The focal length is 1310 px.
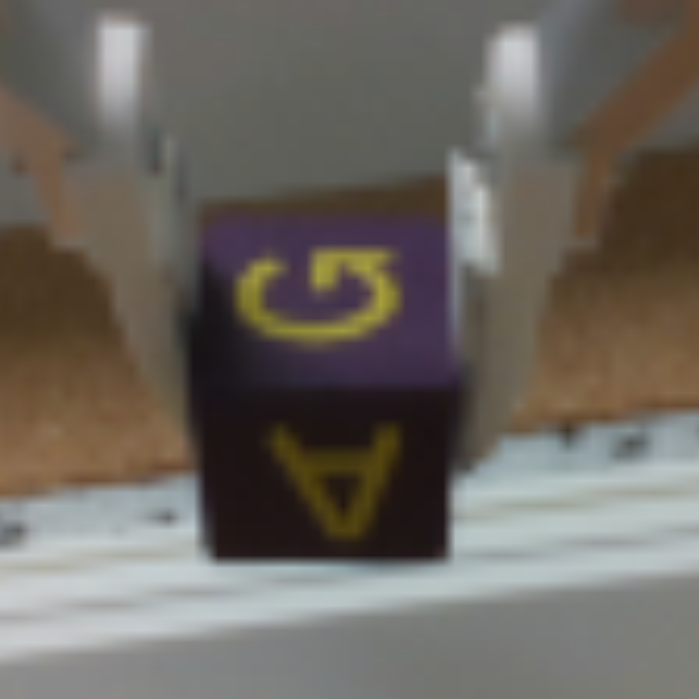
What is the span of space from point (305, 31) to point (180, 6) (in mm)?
52

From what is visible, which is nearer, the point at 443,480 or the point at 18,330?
the point at 443,480

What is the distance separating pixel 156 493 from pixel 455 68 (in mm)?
323

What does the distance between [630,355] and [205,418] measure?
0.541 ft

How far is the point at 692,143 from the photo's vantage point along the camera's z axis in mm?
559

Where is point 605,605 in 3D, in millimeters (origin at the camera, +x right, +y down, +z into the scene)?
(48, 48, 244)

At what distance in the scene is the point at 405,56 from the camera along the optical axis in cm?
55.3

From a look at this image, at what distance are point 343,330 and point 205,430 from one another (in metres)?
0.02

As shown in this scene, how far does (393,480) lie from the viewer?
180 millimetres

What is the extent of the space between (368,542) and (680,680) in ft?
0.30

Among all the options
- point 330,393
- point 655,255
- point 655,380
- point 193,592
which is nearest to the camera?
point 330,393

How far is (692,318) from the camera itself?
333mm

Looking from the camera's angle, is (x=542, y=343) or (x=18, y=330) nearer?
(x=542, y=343)

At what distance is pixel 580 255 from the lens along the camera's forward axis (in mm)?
407

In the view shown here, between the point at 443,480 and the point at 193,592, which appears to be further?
the point at 193,592

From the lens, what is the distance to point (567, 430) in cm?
28.1

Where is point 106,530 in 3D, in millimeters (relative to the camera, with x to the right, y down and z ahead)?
(-52, 39, 283)

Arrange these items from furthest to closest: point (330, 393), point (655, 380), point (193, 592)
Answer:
point (655, 380) > point (193, 592) > point (330, 393)

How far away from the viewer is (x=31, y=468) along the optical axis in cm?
29.0

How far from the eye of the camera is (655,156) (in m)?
0.54

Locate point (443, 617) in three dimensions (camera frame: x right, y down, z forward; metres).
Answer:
(0.018, 0.050, 0.244)

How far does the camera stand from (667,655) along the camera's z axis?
0.807 ft

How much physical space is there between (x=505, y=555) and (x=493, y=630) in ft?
0.05
